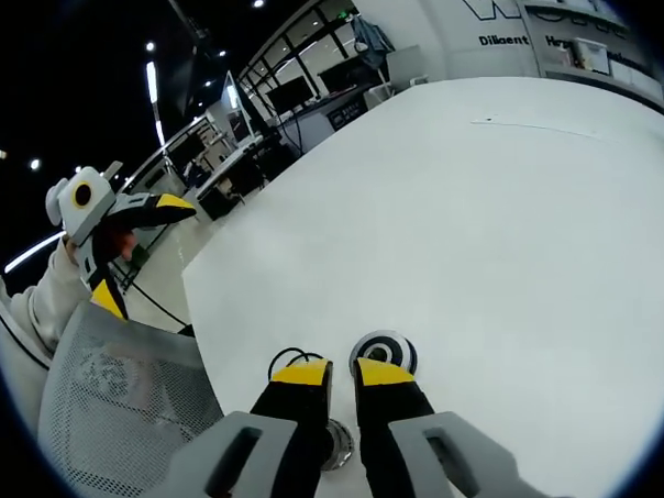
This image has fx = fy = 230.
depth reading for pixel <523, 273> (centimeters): 13.2
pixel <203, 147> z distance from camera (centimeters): 277.8
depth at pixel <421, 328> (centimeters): 15.2
